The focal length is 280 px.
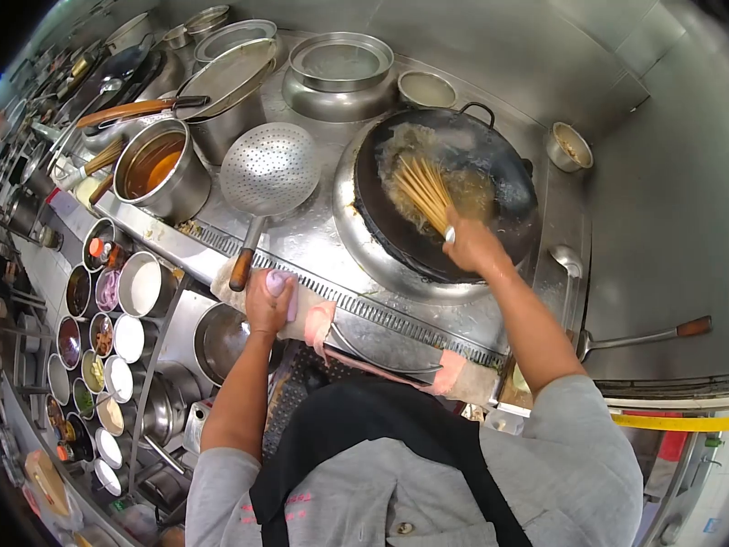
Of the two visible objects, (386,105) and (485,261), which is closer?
(485,261)

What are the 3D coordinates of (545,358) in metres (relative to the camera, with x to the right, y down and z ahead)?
(0.250, 0.118, 0.318)

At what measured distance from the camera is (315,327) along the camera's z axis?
1.850 ft

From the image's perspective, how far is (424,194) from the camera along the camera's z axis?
21.96 inches

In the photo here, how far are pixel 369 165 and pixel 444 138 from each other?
244 millimetres

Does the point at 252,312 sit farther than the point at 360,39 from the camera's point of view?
No

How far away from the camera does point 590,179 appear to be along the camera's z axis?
0.69 m

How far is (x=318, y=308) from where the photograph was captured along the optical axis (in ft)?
1.83

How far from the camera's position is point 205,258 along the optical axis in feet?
1.92

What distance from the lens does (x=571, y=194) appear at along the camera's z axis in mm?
725

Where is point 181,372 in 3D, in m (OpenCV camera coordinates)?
(-0.803, 0.420, 0.975)

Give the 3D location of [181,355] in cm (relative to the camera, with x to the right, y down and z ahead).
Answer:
(-81.3, 35.2, 100.4)

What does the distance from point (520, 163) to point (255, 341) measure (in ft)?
2.40

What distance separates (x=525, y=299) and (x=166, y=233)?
776 millimetres

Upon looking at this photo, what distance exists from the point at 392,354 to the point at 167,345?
104.8 cm

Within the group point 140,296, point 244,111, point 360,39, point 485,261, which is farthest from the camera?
point 360,39

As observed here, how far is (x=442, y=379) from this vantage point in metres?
0.56

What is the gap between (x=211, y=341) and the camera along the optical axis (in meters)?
0.77

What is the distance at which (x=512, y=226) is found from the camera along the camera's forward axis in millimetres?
607

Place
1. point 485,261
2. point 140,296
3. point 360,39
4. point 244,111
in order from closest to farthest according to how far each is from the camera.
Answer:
point 485,261 < point 140,296 < point 244,111 < point 360,39

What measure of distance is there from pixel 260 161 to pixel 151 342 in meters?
0.55

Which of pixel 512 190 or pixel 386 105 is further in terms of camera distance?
pixel 386 105

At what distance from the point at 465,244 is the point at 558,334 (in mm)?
200
